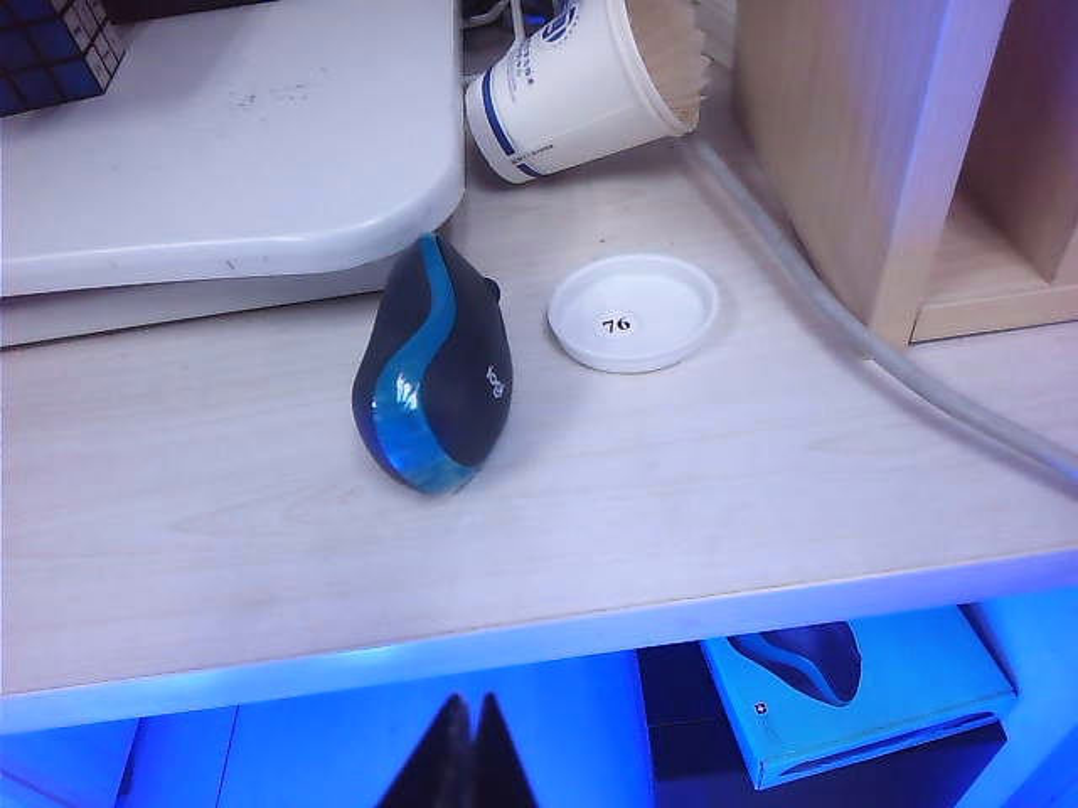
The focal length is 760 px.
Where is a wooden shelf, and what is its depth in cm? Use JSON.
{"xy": [876, 152], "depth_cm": 24.1}
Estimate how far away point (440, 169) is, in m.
0.300
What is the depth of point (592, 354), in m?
0.288
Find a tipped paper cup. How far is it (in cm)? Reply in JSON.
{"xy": [581, 76], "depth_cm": 32.6}
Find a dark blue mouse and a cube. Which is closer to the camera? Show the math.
Dark blue mouse: at (435, 379), depth ~ 22.9 cm
Cube: at (49, 47), depth ~ 37.2 cm
Depths: 22.9 < 37.2
Closer to the camera: dark blue mouse
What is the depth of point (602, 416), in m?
0.277
